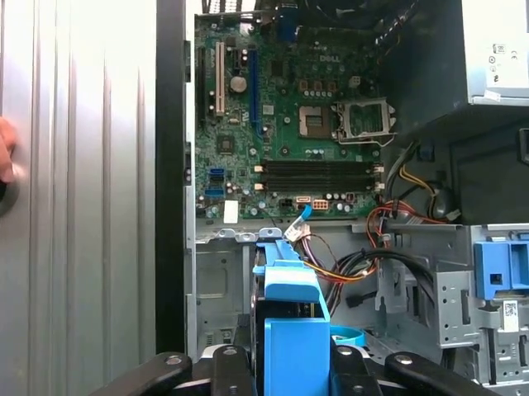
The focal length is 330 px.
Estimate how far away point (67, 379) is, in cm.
36.7
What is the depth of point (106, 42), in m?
0.40
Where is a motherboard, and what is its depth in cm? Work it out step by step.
Pixel: (294, 121)
Opposite edges: (294, 36), (294, 215)
Span in pixels = 215 − 36 = 179 px
Actual span ≈ 22.6 cm
Distance = focal length × actual span ÷ span in pixels = 330 × 22.6 ÷ 179 = 41.7 cm
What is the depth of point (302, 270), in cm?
13.0
